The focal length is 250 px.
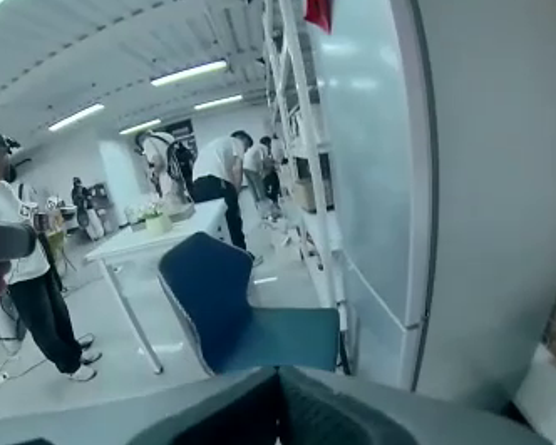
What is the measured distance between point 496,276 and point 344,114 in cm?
50.7

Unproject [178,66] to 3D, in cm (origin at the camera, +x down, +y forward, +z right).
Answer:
(-248.7, 355.6, -155.5)

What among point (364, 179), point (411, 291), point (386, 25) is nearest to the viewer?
point (386, 25)

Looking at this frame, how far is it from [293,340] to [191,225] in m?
0.713

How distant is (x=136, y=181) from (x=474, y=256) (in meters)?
4.376

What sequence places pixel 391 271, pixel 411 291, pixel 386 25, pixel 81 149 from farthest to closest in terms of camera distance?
pixel 81 149
pixel 391 271
pixel 411 291
pixel 386 25

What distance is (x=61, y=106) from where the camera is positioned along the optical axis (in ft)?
10.752

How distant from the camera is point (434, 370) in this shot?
489mm

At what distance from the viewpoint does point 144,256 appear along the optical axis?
99.9cm

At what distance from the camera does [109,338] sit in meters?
1.583

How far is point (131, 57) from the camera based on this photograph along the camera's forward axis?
9.377ft

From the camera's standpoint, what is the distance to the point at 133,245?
3.302ft

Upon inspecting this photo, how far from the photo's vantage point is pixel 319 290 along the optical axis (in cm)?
152.2

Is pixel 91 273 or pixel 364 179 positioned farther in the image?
pixel 91 273

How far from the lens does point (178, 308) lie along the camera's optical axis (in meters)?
0.627

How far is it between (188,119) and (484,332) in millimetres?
4251

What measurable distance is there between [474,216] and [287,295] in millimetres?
1507

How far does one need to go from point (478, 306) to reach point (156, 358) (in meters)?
1.482

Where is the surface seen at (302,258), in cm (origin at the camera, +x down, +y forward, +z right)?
(32.0, 222.5, 21.7)

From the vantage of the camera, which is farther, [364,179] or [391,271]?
[364,179]

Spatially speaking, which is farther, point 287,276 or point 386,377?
point 287,276

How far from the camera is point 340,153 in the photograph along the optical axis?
683mm

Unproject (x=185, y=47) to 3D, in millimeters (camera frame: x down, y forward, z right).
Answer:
(-2446, 3072, -1277)
